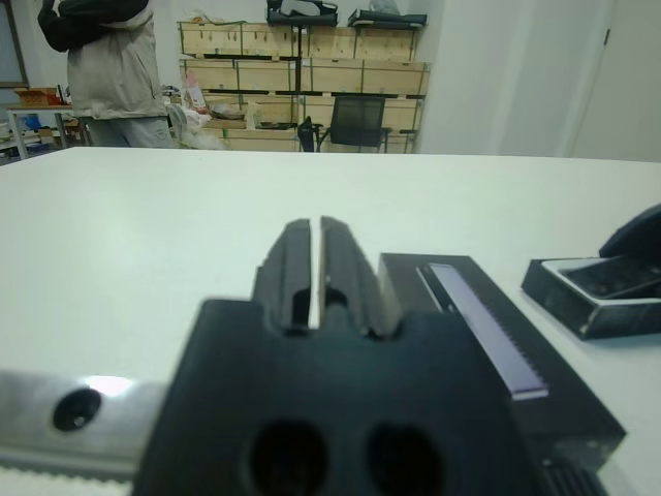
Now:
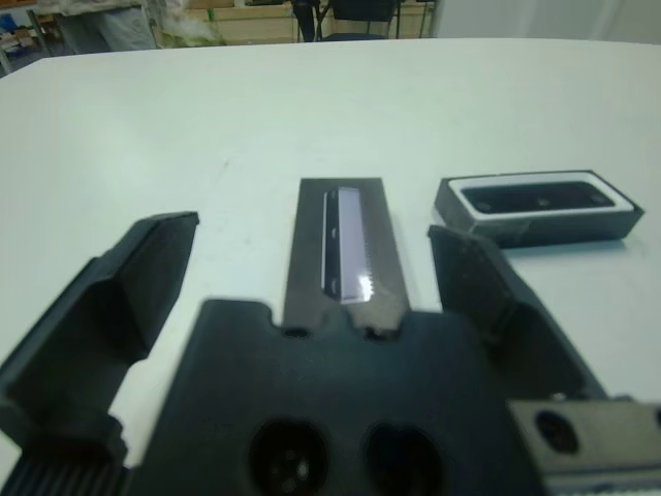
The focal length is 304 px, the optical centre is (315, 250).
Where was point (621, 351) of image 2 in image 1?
out of view
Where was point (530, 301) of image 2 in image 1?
on the gripper
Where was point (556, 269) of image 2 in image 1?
out of view
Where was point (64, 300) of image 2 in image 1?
on the gripper
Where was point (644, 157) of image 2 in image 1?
out of view
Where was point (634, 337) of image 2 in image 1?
out of view
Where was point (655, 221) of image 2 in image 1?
out of view
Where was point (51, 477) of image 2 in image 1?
on the gripper
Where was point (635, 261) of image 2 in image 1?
out of view
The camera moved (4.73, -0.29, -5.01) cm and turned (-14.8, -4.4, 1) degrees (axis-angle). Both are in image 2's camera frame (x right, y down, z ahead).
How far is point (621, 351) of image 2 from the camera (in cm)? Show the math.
In image 1: out of view, so can't triangulate
Depth by eye ≈ 14.8 cm
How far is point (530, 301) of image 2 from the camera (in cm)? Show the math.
In image 1: it moves with the camera, so can't triangulate
Depth by eye ≈ 7.2 cm
